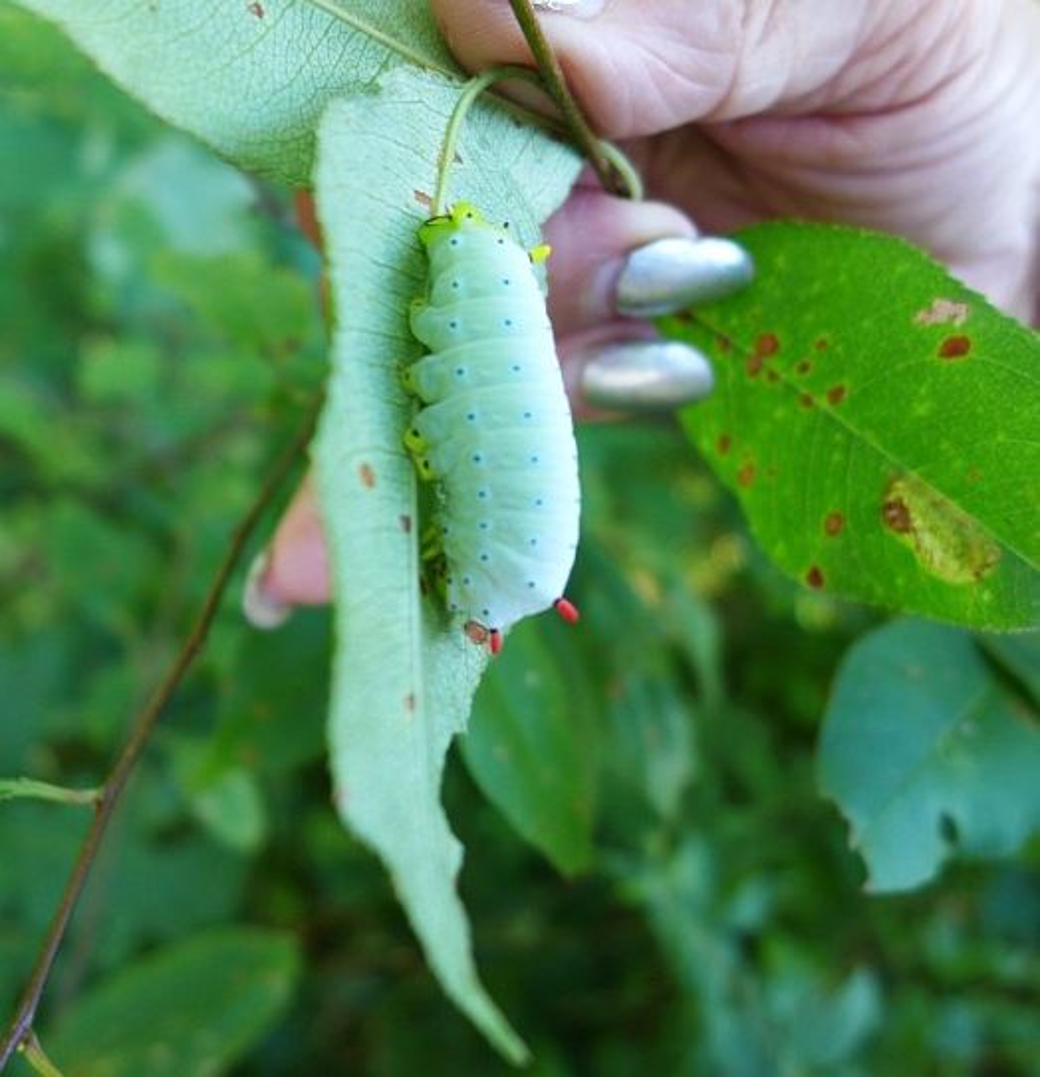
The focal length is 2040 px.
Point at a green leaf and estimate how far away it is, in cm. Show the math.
Pixel: (380, 490)
Opposite edges: (403, 70), (507, 1054)
Size in pixels = sqrt((507 - 403)^2 + (1054 - 70)^2) = 989 px
Actual size: about 11.5 cm
Depth = focal length * actual size / size in pixels = 2040 * 11.5 / 989 = 23.7 cm
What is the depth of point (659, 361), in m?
0.335
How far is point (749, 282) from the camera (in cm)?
32.5
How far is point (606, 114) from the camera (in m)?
0.302
